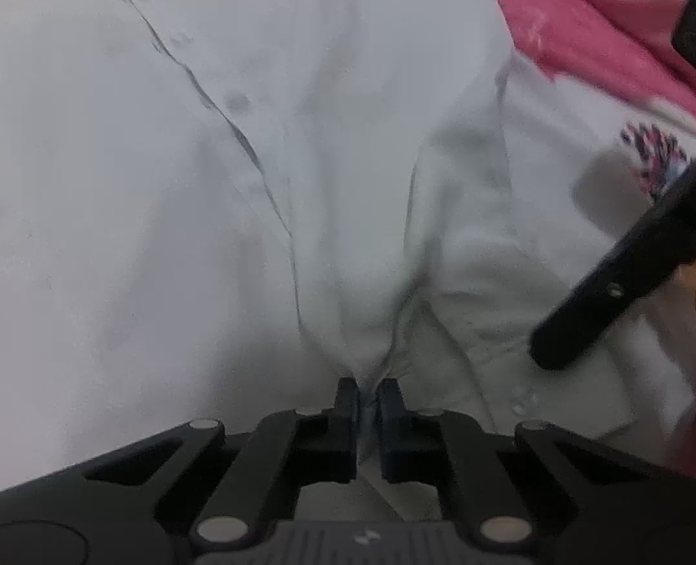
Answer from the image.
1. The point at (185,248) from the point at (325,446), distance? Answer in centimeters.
My estimate is 10.7 centimeters.
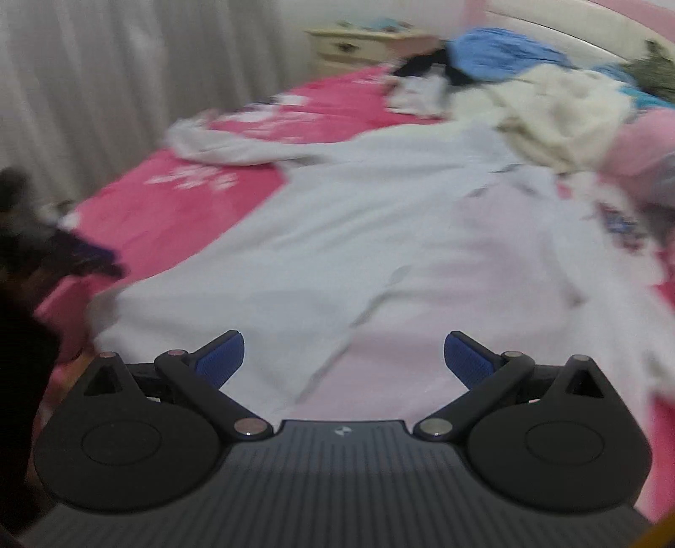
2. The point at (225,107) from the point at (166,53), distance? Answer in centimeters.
My estimate is 44.8 centimeters.
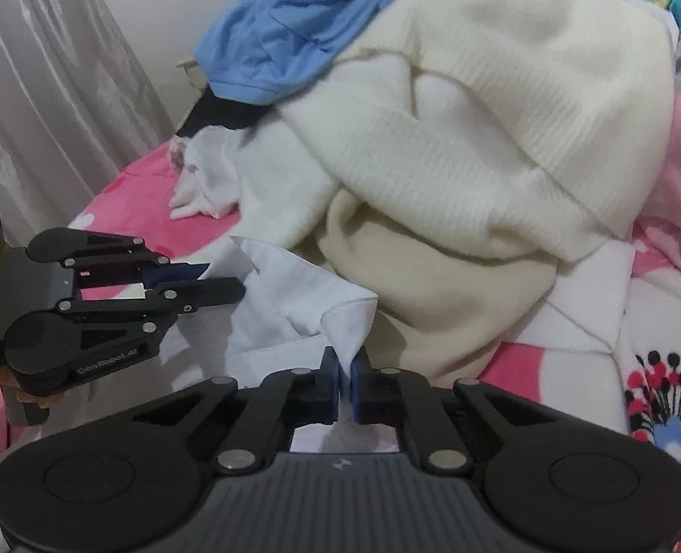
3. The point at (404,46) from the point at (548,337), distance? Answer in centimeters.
My estimate is 19.7 centimeters.
